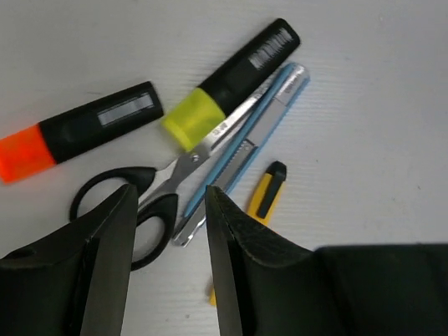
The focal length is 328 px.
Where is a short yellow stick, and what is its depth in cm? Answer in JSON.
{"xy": [265, 197], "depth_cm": 21.3}
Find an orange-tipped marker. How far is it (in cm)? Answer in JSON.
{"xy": [72, 130], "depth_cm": 19.0}
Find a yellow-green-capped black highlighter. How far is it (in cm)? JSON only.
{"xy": [236, 89], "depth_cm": 20.2}
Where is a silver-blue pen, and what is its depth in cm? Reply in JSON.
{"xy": [252, 147], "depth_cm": 21.4}
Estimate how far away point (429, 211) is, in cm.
23.4
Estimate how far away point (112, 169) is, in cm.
20.8
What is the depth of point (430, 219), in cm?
23.4
